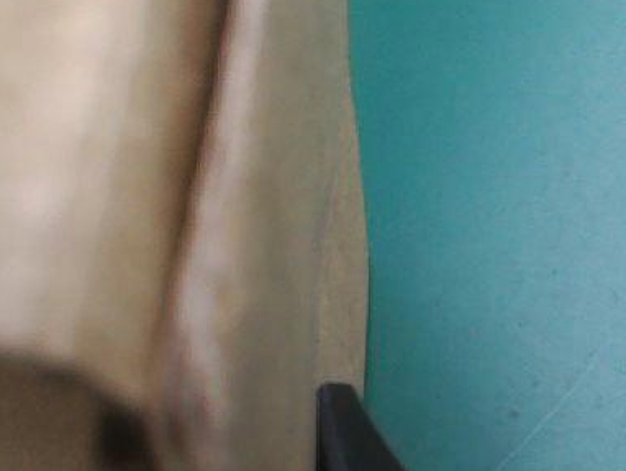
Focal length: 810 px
The distance between the lens and the spot at pixel (367, 452) is 9.7 cm.
The distance between the lens and the spot at pixel (546, 424) is 20.6 cm.
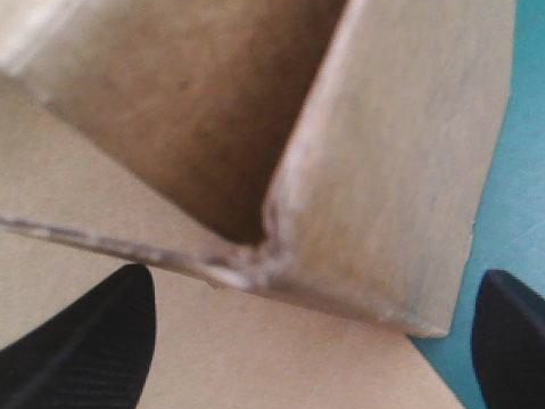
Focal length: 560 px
The distance between the lens and the spot at pixel (64, 358) is 8.6 cm.
The distance between the lens and the spot at pixel (101, 188) is 27.8 cm.
